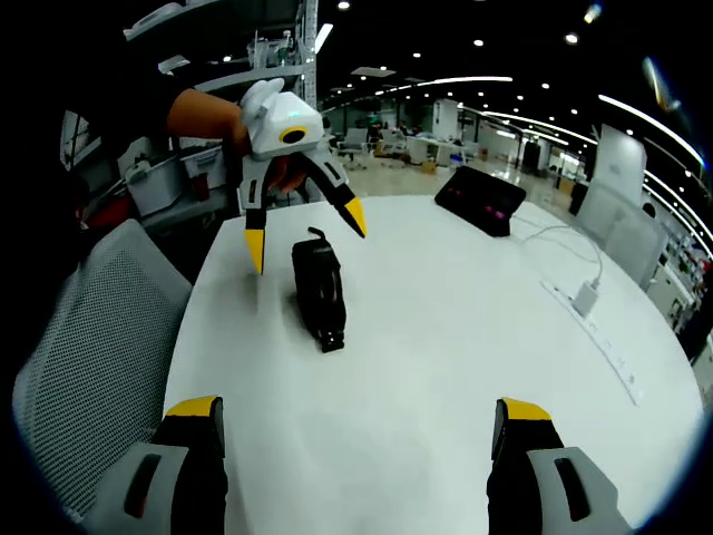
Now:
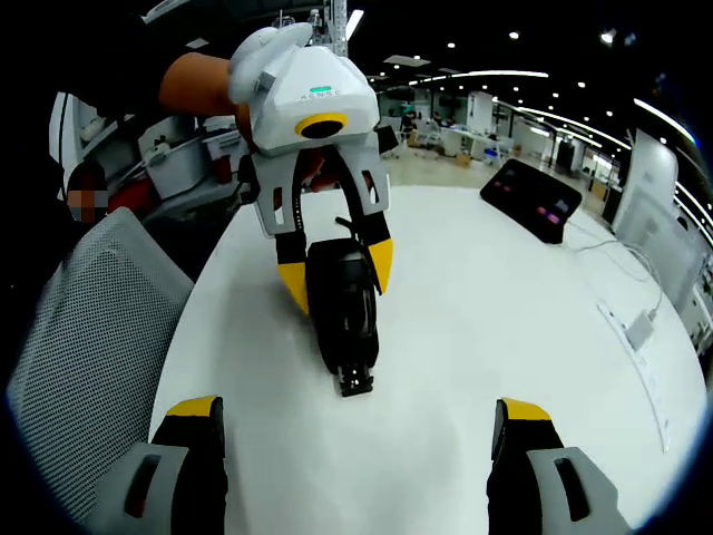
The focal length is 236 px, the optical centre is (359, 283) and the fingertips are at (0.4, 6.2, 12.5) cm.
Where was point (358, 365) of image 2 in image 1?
[332, 328]
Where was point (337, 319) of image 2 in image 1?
[317, 290]
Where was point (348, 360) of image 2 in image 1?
[324, 325]
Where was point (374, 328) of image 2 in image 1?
[341, 299]
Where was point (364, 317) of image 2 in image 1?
[334, 290]
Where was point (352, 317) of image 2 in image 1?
[325, 287]
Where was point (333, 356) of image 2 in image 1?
[314, 322]
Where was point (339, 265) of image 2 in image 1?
[318, 253]
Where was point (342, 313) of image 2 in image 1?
[318, 283]
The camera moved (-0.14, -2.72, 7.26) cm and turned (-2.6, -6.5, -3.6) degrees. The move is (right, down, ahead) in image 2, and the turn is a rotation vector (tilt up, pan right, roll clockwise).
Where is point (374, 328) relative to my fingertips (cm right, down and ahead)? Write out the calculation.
Same point in image 1: (341, 299)
Lens distortion: small
Corrected for the turn = (341, 299) rotated by (2.6, 6.5, 3.6) degrees = (367, 288)
Parallax in y = 288 − 328 = -40 px
Pixels from centre = 288 − 283 = 5 px
Depth = (focal length × move down − pixels from centre × move ahead) / parallax = (236 × (-2.72) − 5 × 7.26) / (-40) = (-641.92 − 36.3) / (-40) = -678.22 / (-40) = 17.0 cm
Right of the camera = (x − centre x) × depth / focal length = (374 − 359) × 17.0 / 236 = 1.1 cm
Down from the camera = (y − centre y) × depth / focal length = (328 − 283) × 17.0 / 236 = 3.2 cm
From the fingertips = (right, down, depth) − fingertips = (1.1, 3.2, 17.0) − (0.4, 6.2, 12.5) = (0.7, -3.0, 4.5) cm
If I closed now, would that point be between the fingertips? no
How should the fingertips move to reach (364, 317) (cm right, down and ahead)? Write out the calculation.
Same point in image 1: (334, 290)
Lens distortion: small
Corrected for the turn = (334, 290) rotated by (2.6, 6.5, 3.6) degrees = (361, 279)
Parallax in y = 279 − 317 = -38 px
Pixels from centre = 279 − 283 = -4 px
Depth = (focal length × move down − pixels from centre × move ahead) / parallax = (236 × (-2.72) − (-4) × 7.26) / (-38) = (-641.92 − (-29.04)) / (-38) = -612.88 / (-38) = 16.1 cm
Right of the camera = (x − centre x) × depth / focal length = (364 − 359) × 16.1 / 236 = 0.3 cm
Down from the camera = (y − centre y) × depth / focal length = (317 − 283) × 16.1 / 236 = 2.3 cm
From the fingertips = (right, down, depth) − fingertips = (0.3, 2.3, 16.1) − (0.4, 6.2, 12.5) = (-0.1, -3.9, 3.6) cm
If I closed now, would that point be between the fingertips? no
